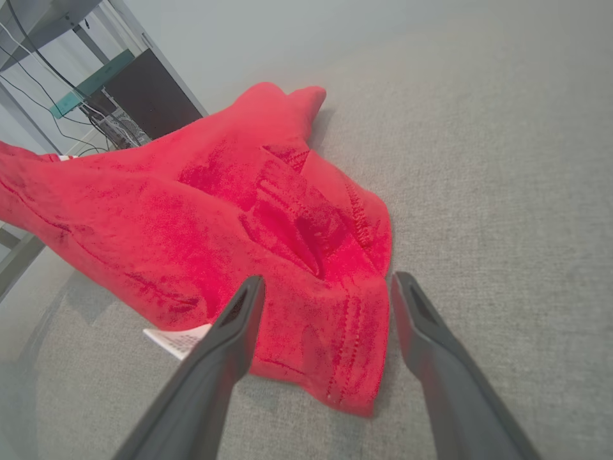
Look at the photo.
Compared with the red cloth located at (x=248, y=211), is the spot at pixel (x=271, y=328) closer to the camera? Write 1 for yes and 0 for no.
1

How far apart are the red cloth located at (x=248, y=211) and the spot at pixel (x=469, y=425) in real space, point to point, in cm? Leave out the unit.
14.0

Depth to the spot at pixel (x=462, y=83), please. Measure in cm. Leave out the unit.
21.4

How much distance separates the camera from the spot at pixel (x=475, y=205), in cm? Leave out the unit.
14.2

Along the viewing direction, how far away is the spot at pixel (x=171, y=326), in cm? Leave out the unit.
15.7

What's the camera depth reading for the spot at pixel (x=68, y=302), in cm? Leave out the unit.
30.5

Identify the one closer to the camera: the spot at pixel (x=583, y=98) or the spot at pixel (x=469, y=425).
spot at pixel (x=469, y=425)

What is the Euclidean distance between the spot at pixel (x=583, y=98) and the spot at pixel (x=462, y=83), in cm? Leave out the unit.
7.7

